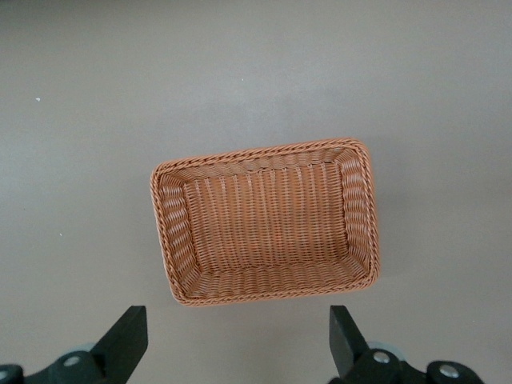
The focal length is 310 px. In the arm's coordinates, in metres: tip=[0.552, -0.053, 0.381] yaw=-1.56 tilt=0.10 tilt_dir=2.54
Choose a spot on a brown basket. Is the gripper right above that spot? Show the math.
Brown basket: pixel (274, 222)
Where the gripper would land: (265, 194)
Gap right in the image ~ 0.016 m
Gap up in the image ~ -0.049 m
Image right, in the arm's axes = (cos(yaw), sin(yaw)) = (cos(-1.56), sin(-1.56)) = (0.011, -1.000)
Image up, in the arm's axes = (-sin(yaw), cos(yaw)) = (1.000, 0.011)
Move = gap right * image right + gap up * image up = 0.016 * (0.011, -1.000) + (-0.049) * (1.000, 0.011) = (-0.049, -0.017) m
New position = tip + move = (0.552, -0.053) + (-0.049, -0.017) = (0.503, -0.070) m
Distance to move = sqrt((-0.049)**2 + (-0.017)**2) = 0.052 m
Lined up (within 0.02 m)? 0.052 >= 0.02, so no
